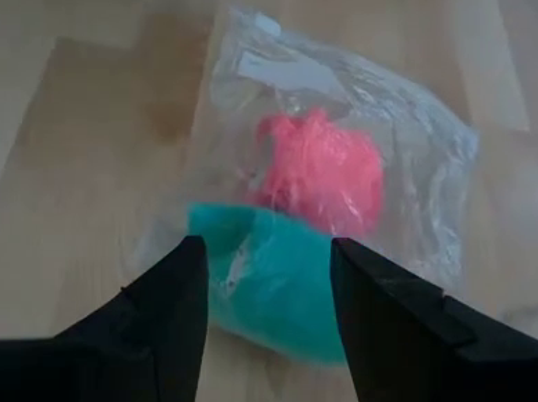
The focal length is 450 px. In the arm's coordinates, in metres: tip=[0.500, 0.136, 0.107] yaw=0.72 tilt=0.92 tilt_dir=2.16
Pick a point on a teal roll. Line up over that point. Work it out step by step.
Teal roll: at (260, 288)
Where the gripper would land: (227, 314)
Offset right in the image ~ 0.010 m
Offset up in the image ~ 0.008 m
Image right, in the arm's axes = (cos(yaw), sin(yaw)) = (cos(0.72), sin(0.72)) = (0.752, 0.659)
Image up, in the arm's axes = (-sin(yaw), cos(yaw)) = (-0.659, 0.752)
Move = offset right * image right + offset up * image up = 0.010 * (0.752, 0.659) + 0.008 * (-0.659, 0.752) = (0.002, 0.013) m
Goal = tip + move = (0.500, 0.136) + (0.002, 0.013) = (0.502, 0.149) m
Length of the move = sqrt(0.002**2 + 0.013**2) = 0.013 m
Lined up before moving (within 0.02 m)? 0.013 < 0.02, so yes
